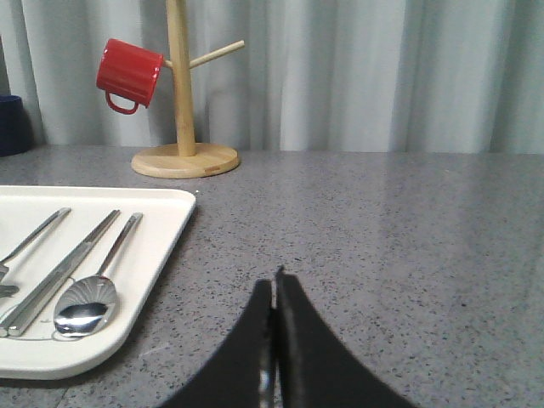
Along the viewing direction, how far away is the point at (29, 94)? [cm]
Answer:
67.1 cm
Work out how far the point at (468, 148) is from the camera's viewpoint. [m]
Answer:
0.665 m
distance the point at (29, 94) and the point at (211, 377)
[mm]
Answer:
731 mm
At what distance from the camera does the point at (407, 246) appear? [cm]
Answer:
37.2 cm
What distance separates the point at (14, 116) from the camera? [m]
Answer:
0.625 m
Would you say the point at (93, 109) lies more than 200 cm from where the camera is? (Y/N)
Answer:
N
